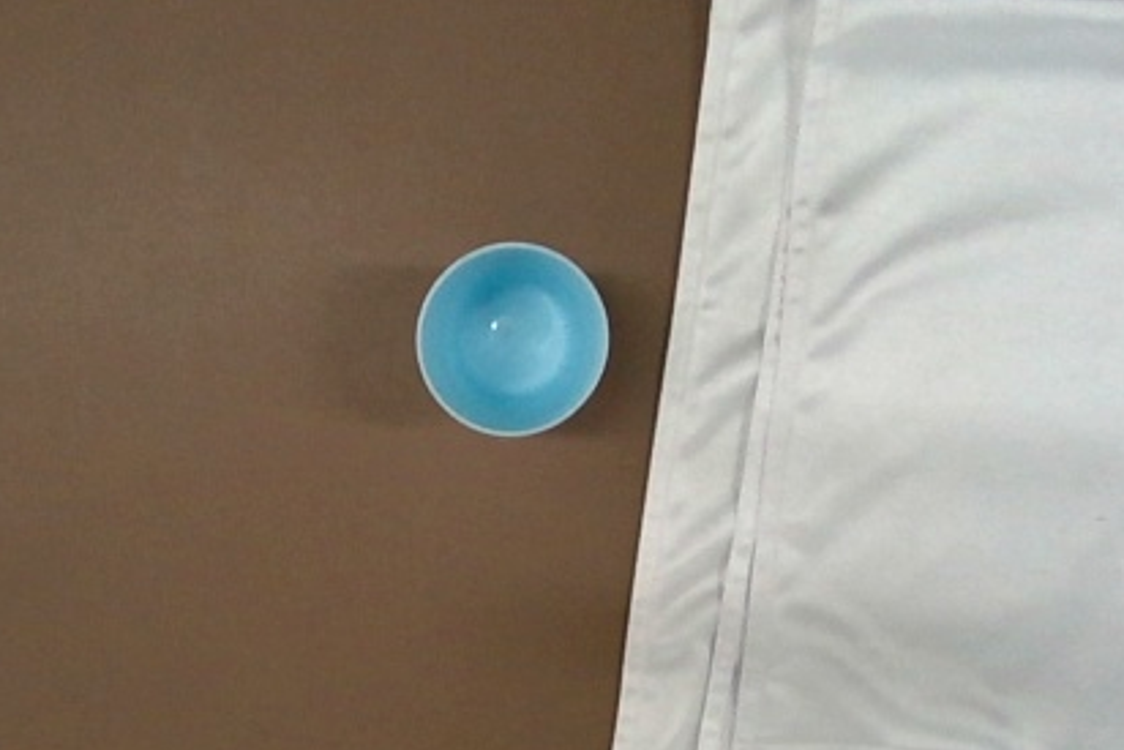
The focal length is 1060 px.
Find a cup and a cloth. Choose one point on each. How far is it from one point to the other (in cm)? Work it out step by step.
Cup: at (514, 339), depth ≈ 50.2 cm
Cloth: at (1032, 552), depth ≈ 50.5 cm
Difference across the image ≈ 26.9 cm
Depth difference = 50.5 - 50.2 = 0.3 cm
Distance = √(difference across the image² + depth difference²) = √(26.9² + 0.3²) = 26.9 cm
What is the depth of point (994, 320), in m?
0.489
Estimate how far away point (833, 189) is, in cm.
48.2
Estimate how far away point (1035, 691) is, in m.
0.515
